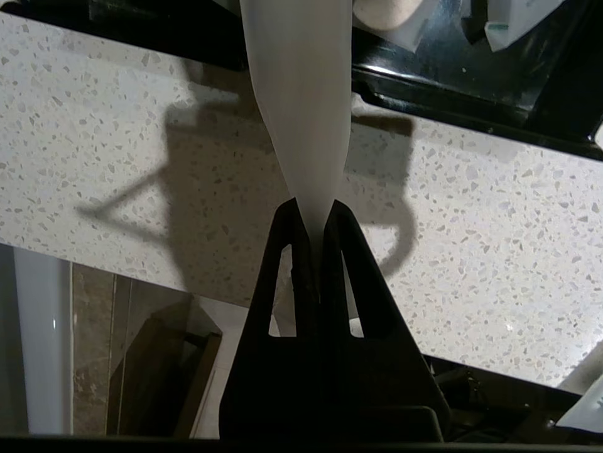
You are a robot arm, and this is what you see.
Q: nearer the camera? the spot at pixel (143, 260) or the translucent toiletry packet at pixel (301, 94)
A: The translucent toiletry packet at pixel (301, 94)
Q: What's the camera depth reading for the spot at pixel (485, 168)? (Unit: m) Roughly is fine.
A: 0.20 m
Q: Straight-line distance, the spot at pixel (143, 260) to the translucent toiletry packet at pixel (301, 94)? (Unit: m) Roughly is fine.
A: 0.17 m
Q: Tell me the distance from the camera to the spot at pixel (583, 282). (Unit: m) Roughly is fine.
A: 0.22 m
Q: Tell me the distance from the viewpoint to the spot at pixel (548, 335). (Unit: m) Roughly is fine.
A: 0.24 m
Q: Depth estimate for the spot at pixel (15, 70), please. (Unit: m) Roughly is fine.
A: 0.19 m
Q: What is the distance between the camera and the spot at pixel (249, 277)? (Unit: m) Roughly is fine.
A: 0.23 m
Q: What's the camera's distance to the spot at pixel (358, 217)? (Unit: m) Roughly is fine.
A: 0.21 m
